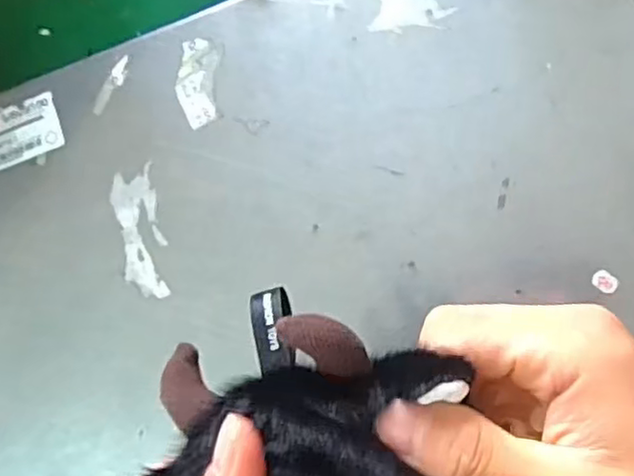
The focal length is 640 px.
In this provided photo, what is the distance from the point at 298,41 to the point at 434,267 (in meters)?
0.139

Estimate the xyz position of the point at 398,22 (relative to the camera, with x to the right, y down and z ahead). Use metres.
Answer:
(0.045, -0.112, 0.336)

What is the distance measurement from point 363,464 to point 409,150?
18.4 centimetres

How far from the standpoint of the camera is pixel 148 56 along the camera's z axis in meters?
0.381

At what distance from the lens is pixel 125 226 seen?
375 mm

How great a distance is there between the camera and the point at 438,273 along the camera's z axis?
320mm

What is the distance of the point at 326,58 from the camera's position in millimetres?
348

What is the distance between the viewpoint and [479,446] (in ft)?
0.572

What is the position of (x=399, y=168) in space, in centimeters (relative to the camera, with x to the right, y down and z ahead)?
(4.5, -3.5, 33.0)

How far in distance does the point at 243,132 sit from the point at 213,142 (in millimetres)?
16

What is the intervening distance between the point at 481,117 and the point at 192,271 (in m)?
0.171

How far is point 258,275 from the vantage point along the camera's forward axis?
13.85 inches

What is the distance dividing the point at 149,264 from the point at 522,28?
231mm

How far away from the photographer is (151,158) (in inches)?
14.73

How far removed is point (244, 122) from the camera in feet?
1.171

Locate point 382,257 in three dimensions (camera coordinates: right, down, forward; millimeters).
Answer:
(36, 10, 329)

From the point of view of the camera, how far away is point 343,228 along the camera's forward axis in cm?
33.8
